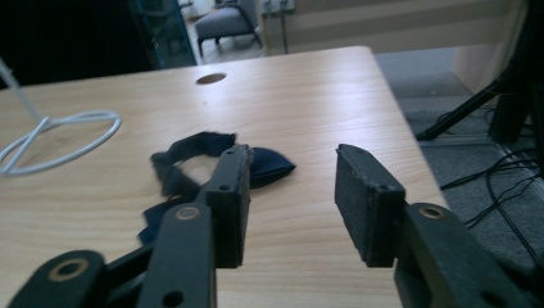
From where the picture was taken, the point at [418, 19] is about 1.32 m away.
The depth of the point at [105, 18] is 1.26 m.
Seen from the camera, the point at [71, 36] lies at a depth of 1.28 m.
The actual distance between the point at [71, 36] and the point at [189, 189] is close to 1.51 m.
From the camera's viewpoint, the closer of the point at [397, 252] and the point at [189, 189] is the point at [397, 252].
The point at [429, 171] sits 0.19 m from the camera.
